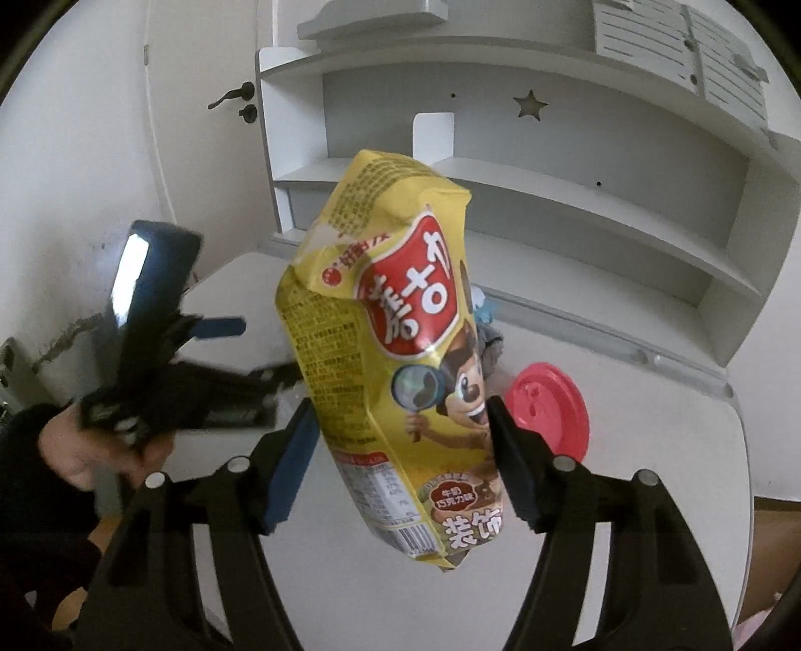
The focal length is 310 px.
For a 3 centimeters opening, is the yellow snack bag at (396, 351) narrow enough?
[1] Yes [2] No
2

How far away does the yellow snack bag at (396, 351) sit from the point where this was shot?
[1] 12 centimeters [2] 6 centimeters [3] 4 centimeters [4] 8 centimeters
4

